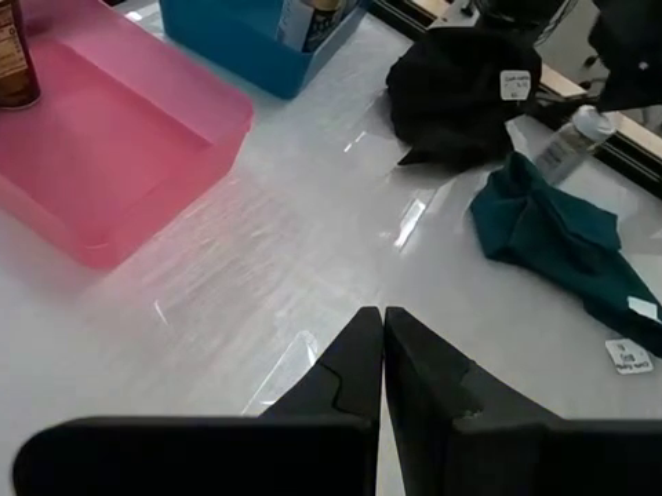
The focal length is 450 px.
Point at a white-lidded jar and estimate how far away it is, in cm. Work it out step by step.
Position in the image: (590, 128)
Endpoints: (559, 129), (585, 157)
Span in pixels = √((585 - 559)² + (157 - 129)²) = 38 px
Physical span ≈ 4.4 cm
Depth = focal length · physical span / span in pixels = 450 · 4.4 / 38 = 52.1 cm
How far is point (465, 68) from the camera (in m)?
0.554
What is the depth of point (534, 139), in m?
0.637
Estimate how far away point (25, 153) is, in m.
0.362
